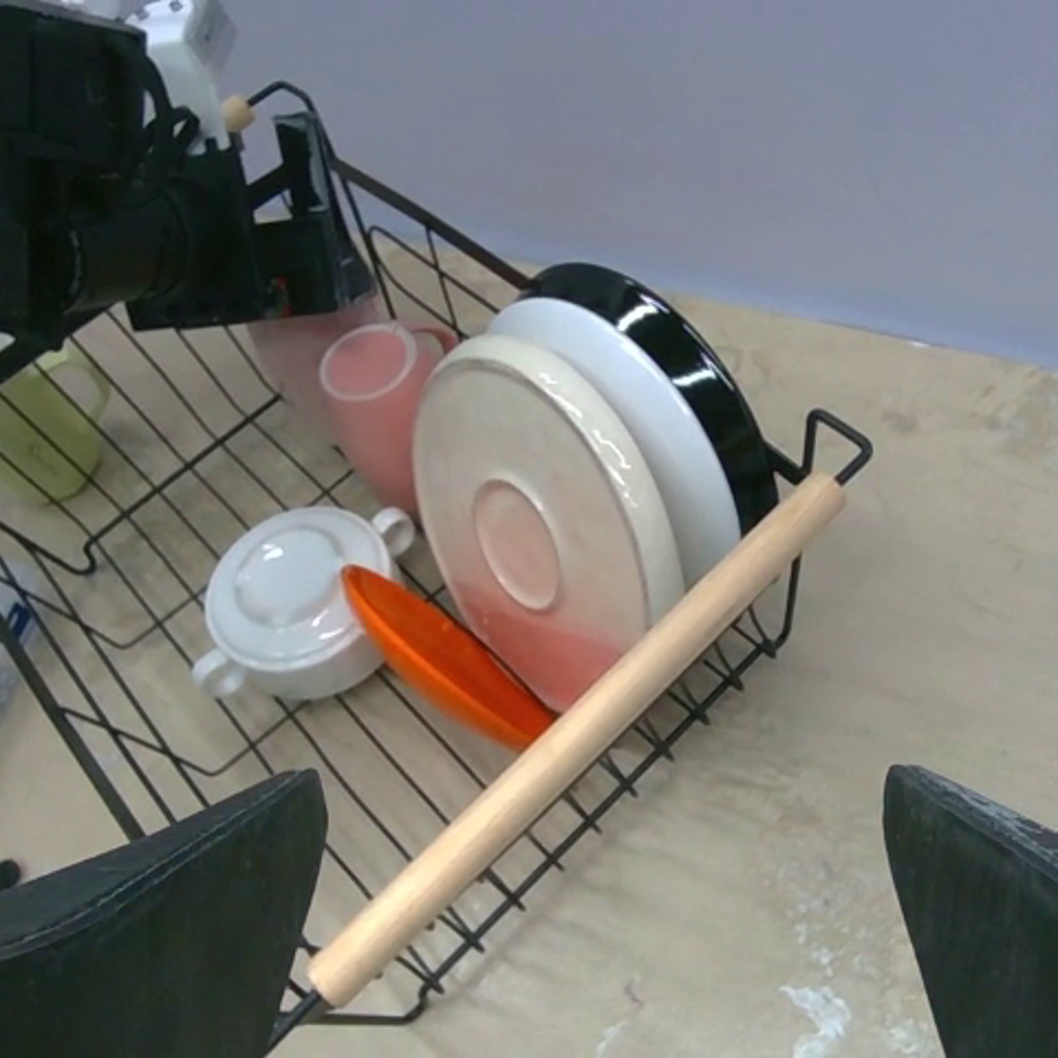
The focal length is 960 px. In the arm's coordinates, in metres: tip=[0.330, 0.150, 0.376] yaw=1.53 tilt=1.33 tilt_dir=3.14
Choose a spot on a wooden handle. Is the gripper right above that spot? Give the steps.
Wooden handle: pixel (428, 882)
Going straight down, the gripper lands at: (731, 1046)
Gap right in the image ≈ -0.083 m
Gap up in the image ≈ 0.031 m
Image right, in the arm's axes = (cos(yaw), sin(yaw)) = (cos(1.53), sin(1.53)) = (0.041, 0.999)
Image up, in the arm's axes = (-sin(yaw), cos(yaw)) = (-0.999, 0.041)
Move = gap right × image right + gap up × image up = -0.083 × (0.041, 0.999) + 0.031 × (-0.999, 0.041) = (-0.034, -0.082) m
Goal = tip + move = (0.330, 0.150) + (-0.034, -0.082) = (0.296, 0.068) m
Distance to move = √((-0.034)² + (-0.082)²) = 0.089 m
Lined up (within 0.02 m)? 0.089 ≥ 0.02, so no
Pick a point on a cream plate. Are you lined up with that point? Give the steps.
Cream plate: pixel (534, 479)
Going straight down, the gripper lands at: (731, 1046)
Gap right in the image ≈ -0.066 m
Gap up in the image ≈ 0.229 m
Image right, in the arm's axes = (cos(yaw), sin(yaw)) = (cos(1.53), sin(1.53)) = (0.041, 0.999)
Image up, in the arm's axes = (-sin(yaw), cos(yaw)) = (-0.999, 0.041)
Move = gap right × image right + gap up × image up = -0.066 × (0.041, 0.999) + 0.229 × (-0.999, 0.041) = (-0.231, -0.057) m
Goal = tip + move = (0.330, 0.150) + (-0.231, -0.057) = (0.099, 0.093) m
Distance to move = √((-0.231)² + (-0.057)²) = 0.238 m
Lined up (within 0.02 m)? 0.238 ≥ 0.02, so no
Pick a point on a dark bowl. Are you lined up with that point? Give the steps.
Dark bowl: pixel (585, 285)
Going straight down, the gripper lands at: (731, 1046)
Gap right in the image ≈ -0.031 m
Gap up in the image ≈ 0.298 m
Image right, in the arm's axes = (cos(yaw), sin(yaw)) = (cos(1.53), sin(1.53)) = (0.041, 0.999)
Image up, in the arm's axes = (-sin(yaw), cos(yaw)) = (-0.999, 0.041)
Move = gap right × image right + gap up × image up = -0.031 × (0.041, 0.999) + 0.298 × (-0.999, 0.041) = (-0.299, -0.019) m
Goal = tip + move = (0.330, 0.150) + (-0.299, -0.019) = (0.031, 0.131) m
Distance to move = √((-0.299)² + (-0.019)²) = 0.300 m
Lined up (within 0.02 m)? 0.300 ≥ 0.02, so no
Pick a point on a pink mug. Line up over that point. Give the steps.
Pink mug: pixel (384, 358)
Going straight down, the gripper lands at: (731, 1046)
Gap right in the image ≈ -0.159 m
Gap up in the image ≈ 0.337 m
Image right, in the arm's axes = (cos(yaw), sin(yaw)) = (cos(1.53), sin(1.53)) = (0.041, 0.999)
Image up, in the arm's axes = (-sin(yaw), cos(yaw)) = (-0.999, 0.041)
Move = gap right × image right + gap up × image up = -0.159 × (0.041, 0.999) + 0.337 × (-0.999, 0.041) = (-0.343, -0.145) m
Goal = tip + move = (0.330, 0.150) + (-0.343, -0.145) = (-0.013, 0.005) m
Distance to move = √((-0.343)² + (-0.145)²) = 0.372 m
Lined up to begin with (within 0.02 m)? 0.372 ≥ 0.02, so no
